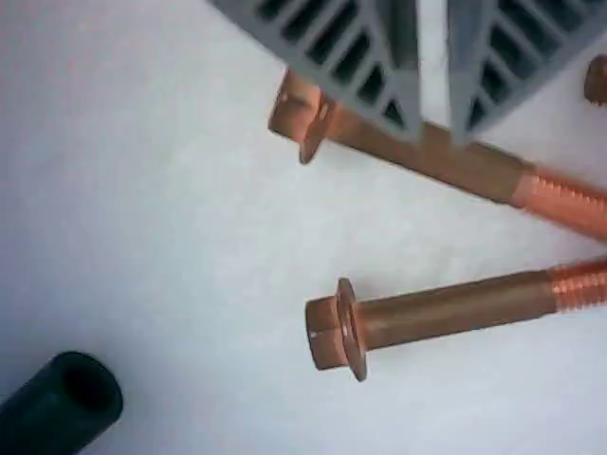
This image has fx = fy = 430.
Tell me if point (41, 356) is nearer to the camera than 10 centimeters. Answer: no
